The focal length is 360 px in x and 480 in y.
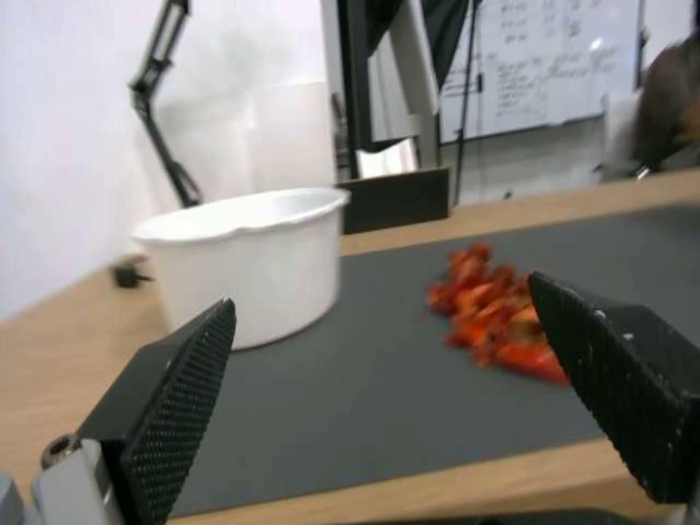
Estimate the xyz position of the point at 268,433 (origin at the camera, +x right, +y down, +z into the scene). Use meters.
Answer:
(-0.053, 0.084, 0.239)

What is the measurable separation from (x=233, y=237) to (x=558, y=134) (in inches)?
128.04

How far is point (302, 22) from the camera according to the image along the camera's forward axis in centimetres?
73.1

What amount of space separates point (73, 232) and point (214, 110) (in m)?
0.371

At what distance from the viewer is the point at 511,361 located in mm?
260

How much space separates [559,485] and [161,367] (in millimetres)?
195

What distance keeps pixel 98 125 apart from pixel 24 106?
13.9 centimetres

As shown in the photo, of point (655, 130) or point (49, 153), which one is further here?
point (655, 130)

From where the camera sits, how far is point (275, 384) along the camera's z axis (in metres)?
0.287

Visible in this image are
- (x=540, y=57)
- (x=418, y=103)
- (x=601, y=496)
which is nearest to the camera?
(x=601, y=496)

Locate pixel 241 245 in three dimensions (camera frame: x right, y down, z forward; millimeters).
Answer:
(-91, -13, 303)

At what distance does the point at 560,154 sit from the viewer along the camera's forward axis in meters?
2.925

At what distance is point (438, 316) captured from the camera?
353mm

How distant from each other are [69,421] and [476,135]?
2.755 m

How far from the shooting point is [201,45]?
2.370 feet

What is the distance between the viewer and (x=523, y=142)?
2.877 m

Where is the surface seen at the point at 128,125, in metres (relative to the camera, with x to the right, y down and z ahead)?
(-0.458, -0.221, 0.738)

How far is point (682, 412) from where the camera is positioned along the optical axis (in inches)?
2.53

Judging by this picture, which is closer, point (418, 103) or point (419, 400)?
point (419, 400)

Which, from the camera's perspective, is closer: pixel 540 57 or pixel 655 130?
pixel 655 130

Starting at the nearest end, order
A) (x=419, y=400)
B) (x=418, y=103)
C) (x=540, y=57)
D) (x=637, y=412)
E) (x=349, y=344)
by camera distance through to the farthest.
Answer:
(x=637, y=412), (x=419, y=400), (x=349, y=344), (x=418, y=103), (x=540, y=57)

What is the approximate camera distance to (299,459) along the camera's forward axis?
0.216 meters

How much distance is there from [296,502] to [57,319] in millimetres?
462
